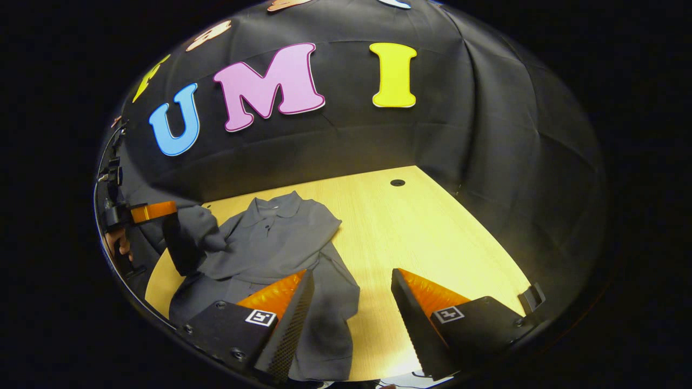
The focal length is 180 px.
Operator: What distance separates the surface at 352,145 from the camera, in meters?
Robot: 0.596
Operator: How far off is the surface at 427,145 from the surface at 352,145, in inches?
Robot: 11.8
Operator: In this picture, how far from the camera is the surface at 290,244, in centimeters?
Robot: 33.6
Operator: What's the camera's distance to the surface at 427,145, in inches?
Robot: 23.9
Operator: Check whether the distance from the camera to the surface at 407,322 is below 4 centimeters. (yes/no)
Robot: no
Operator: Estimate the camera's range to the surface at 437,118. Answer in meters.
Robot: 0.520
